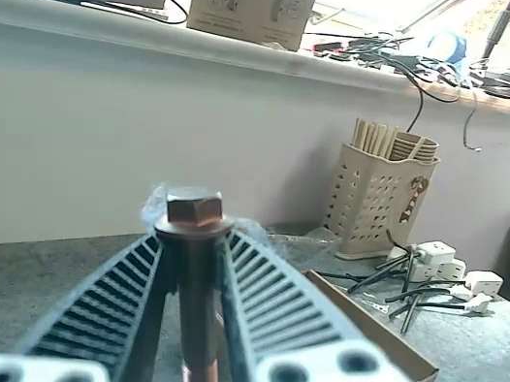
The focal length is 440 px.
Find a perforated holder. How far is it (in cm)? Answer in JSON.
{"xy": [379, 189], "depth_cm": 62.8}
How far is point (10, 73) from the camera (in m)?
0.443
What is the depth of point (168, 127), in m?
0.552
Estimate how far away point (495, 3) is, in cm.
125.6
